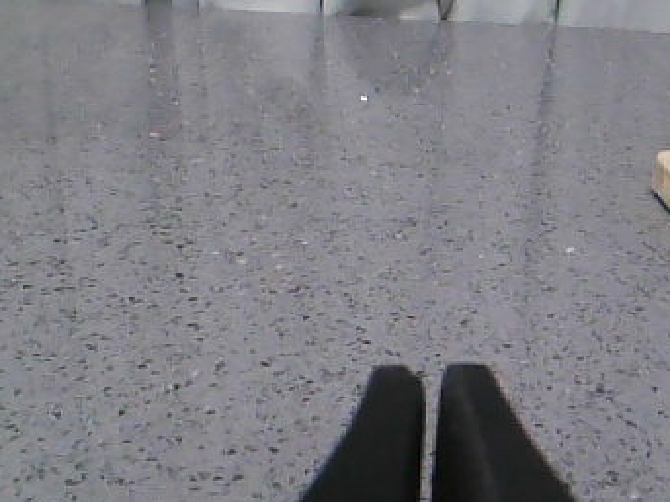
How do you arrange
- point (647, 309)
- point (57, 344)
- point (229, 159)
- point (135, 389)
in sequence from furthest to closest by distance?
1. point (229, 159)
2. point (647, 309)
3. point (57, 344)
4. point (135, 389)

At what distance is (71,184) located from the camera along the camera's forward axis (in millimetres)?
423

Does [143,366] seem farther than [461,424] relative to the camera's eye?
Yes

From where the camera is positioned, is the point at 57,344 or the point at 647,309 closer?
the point at 57,344

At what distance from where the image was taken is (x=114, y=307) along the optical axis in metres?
0.331

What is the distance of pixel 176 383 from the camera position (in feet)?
0.964

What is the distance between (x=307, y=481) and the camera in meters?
0.256

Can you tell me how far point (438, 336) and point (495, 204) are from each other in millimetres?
116

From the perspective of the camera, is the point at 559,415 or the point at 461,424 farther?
the point at 559,415

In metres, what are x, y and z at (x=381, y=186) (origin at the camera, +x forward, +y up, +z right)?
(0.431, 0.029, 0.021)

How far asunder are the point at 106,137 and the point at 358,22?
0.289 m

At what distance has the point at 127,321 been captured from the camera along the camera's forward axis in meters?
0.324

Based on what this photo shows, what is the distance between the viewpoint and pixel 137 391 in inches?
11.40

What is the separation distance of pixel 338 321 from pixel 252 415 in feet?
0.187

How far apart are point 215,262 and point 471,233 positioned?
0.103 meters

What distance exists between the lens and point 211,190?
421mm

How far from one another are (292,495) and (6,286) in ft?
0.472

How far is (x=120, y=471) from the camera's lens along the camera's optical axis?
0.260m

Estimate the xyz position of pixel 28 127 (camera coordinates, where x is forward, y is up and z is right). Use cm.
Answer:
(48.1, 6.0, -14.7)

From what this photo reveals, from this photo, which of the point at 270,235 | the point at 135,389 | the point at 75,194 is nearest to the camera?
the point at 135,389

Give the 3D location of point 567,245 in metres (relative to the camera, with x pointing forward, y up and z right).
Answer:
(0.382, 0.002, 0.093)

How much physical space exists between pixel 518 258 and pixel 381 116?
17.2 centimetres

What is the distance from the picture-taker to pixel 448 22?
721mm
